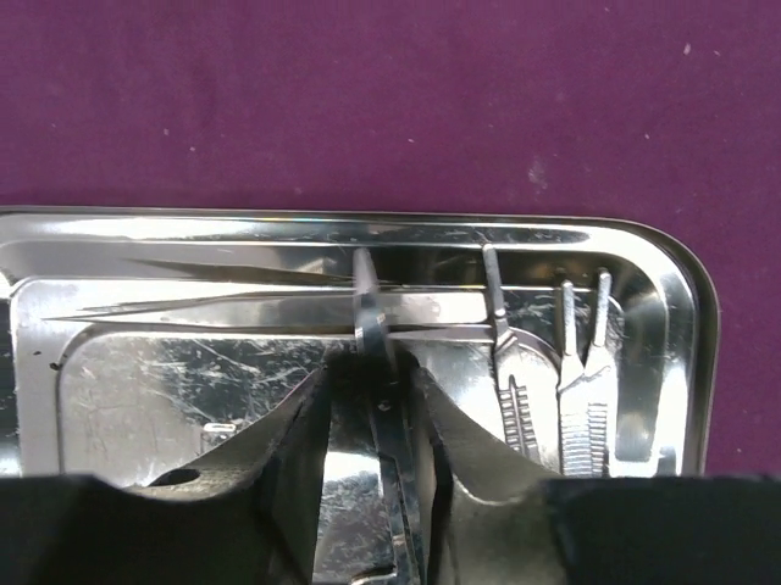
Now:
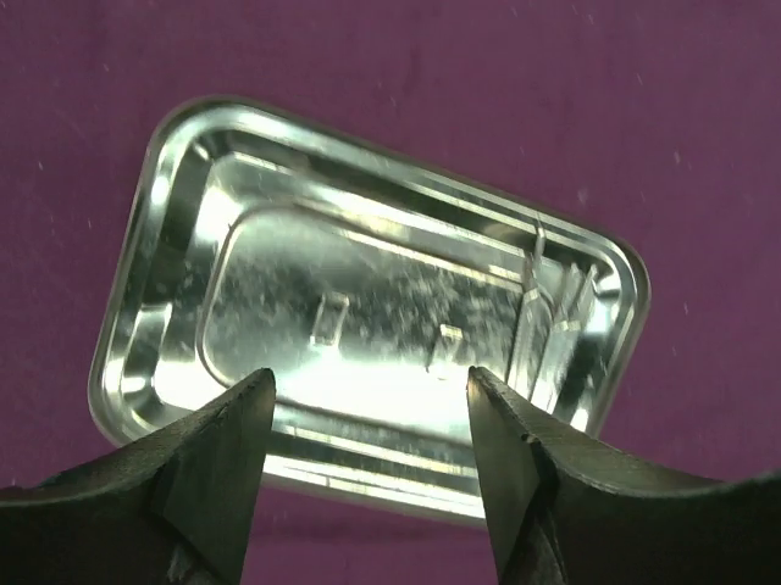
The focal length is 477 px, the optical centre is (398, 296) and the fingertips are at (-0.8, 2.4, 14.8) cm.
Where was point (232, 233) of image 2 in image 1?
[61, 373]
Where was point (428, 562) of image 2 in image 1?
out of view
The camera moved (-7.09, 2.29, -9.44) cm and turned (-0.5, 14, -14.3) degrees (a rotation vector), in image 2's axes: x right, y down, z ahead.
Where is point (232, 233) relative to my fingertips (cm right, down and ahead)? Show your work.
Same point in image 1: (61, 373)
Lens distortion: small
With the camera's turn undone = (61, 373) rotated by (0.5, -14, 14.3) degrees = (-166, 263)
Disparity in x = -166 − 232 = -398 px
Pixels from centre = -166 − 398 = -564 px
Depth = (focal length × move right − pixels from centre × move ahead) ÷ disparity = (477 × (-7.09) − (-564) × (-9.44)) ÷ (-398) = (-3381.93 − 5324.16) ÷ (-398) = -8706.09 ÷ (-398) = 21.9 cm
Right of the camera = (x − centre x) × depth ÷ focal length = (232 − 398) × 21.9 ÷ 477 = -7.6 cm
Down from the camera = (y − centre y) × depth ÷ focal length = (233 − 296) × 21.9 ÷ 477 = -2.9 cm
Offset = (right, down, depth) − fingertips = (-7.6, -2.9, 21.9) − (-0.8, 2.4, 14.8) = (-6.8, -5.3, 7.1) cm
Would closing now pinch that exact spot? no
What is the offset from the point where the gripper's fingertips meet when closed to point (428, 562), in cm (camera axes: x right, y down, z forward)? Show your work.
Same point in image 1: out of view, so can't triangulate
Estimated depth ≈ 26.4 cm
Right of the camera ≈ 1.7 cm
Down from the camera ≈ 14.9 cm
Offset = (right, down, depth) − fingertips = (1.7, 14.9, 26.4) − (-0.8, 2.4, 14.8) = (2.5, 12.5, 11.6) cm
Would closing now pinch that exact spot? no
